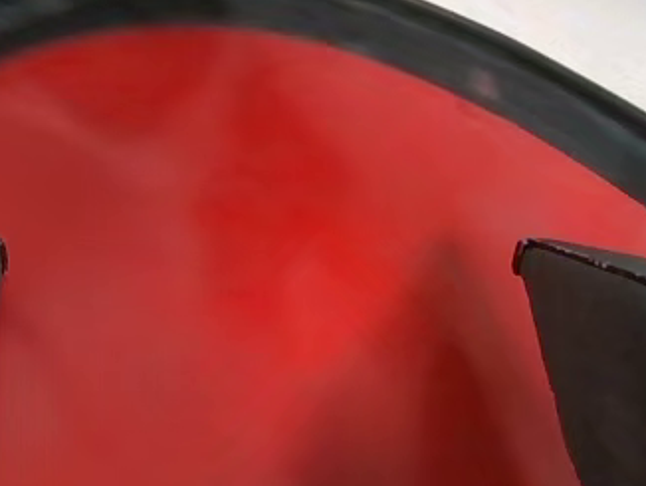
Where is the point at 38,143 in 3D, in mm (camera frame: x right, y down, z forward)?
(-47, -16, 124)

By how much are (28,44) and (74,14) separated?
0.012 m

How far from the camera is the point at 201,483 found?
0.329ft

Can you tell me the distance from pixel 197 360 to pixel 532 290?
0.047 meters

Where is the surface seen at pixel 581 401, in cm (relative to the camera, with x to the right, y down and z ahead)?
(2.9, 1.8, 9.5)

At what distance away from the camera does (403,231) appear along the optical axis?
13.5 cm

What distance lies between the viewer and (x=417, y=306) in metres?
0.122

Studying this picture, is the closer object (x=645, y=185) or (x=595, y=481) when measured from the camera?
(x=595, y=481)

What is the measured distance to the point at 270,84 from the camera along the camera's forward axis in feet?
0.496

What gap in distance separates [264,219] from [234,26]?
4.7 centimetres

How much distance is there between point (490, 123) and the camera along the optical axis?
161 millimetres

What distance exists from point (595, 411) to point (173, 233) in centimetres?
6.4

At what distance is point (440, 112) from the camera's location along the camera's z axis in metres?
0.159

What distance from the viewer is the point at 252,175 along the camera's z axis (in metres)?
0.136

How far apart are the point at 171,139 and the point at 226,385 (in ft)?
0.157

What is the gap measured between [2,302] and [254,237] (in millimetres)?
41

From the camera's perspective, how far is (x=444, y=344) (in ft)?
0.386

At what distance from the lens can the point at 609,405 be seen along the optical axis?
8.9 centimetres

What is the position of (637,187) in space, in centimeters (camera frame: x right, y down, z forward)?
(6.0, -1.1, 16.2)

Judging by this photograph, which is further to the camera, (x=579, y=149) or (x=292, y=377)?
(x=579, y=149)

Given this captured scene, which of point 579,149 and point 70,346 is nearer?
point 70,346
